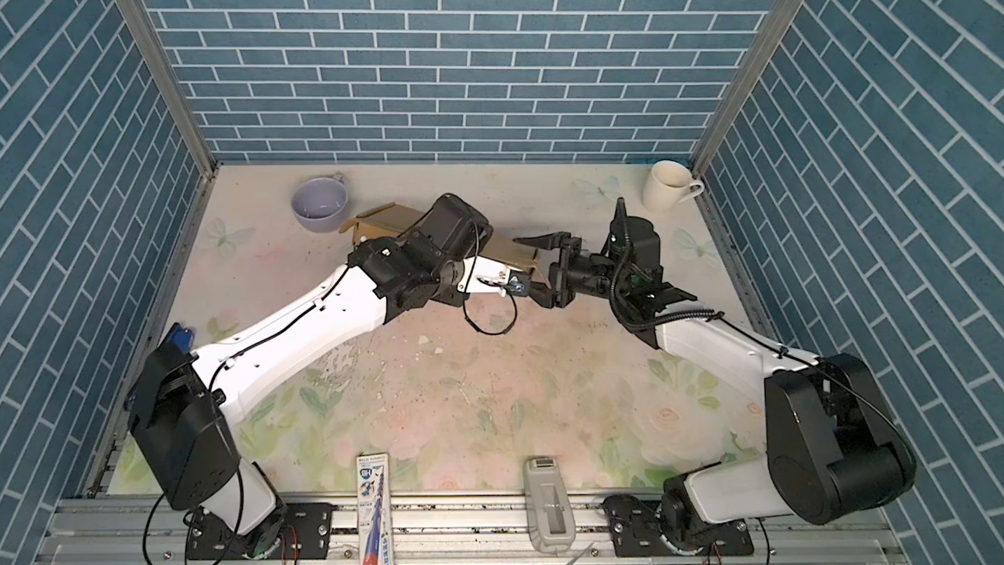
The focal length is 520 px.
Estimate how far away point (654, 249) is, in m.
0.69
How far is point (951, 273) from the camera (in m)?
0.66
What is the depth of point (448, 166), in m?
1.26
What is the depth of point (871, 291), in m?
0.79
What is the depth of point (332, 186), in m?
1.11
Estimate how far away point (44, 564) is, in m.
0.73
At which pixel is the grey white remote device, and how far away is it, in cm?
(551, 523), 71.9 cm
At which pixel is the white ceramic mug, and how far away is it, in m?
(668, 184), 1.092 m
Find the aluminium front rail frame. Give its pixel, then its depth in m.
(464, 558), 0.736 m
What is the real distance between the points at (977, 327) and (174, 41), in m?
1.33
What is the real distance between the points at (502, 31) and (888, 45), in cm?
60.2
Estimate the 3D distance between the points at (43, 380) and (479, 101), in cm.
91.4
